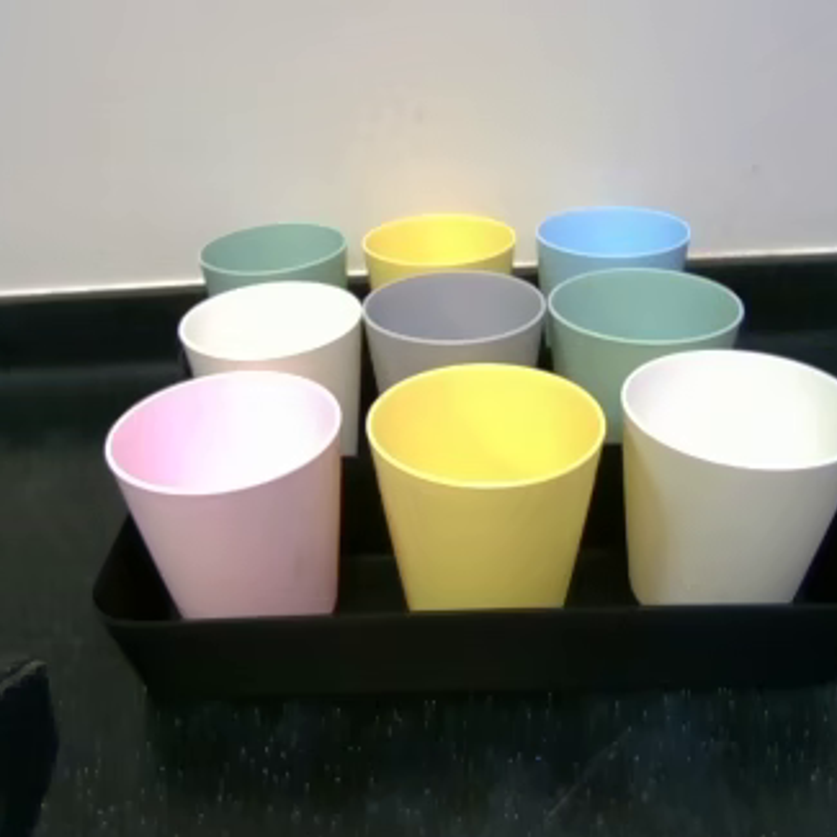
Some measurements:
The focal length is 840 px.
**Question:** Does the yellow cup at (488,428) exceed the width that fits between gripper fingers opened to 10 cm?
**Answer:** no

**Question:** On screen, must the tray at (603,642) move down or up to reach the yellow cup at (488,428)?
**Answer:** up

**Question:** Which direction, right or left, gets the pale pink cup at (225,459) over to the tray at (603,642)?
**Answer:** right

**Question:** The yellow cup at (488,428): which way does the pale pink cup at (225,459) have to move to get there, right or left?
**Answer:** right

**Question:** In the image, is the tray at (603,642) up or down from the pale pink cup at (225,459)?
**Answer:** down

